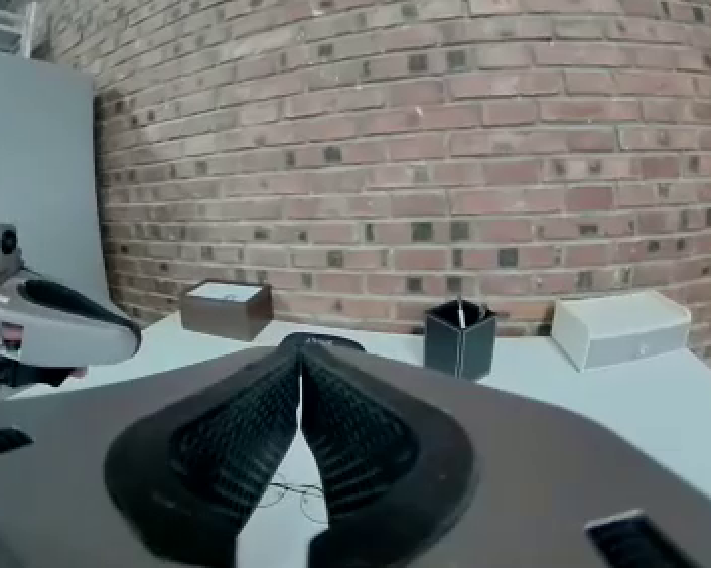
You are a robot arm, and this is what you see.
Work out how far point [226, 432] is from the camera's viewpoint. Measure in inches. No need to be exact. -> around 3 in
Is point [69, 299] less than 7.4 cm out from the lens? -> no
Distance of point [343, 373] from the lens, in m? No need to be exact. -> around 0.09 m
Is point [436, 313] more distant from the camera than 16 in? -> yes
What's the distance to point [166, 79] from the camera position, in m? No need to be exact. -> around 0.61 m
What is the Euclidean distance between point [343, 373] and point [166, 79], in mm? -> around 939 mm
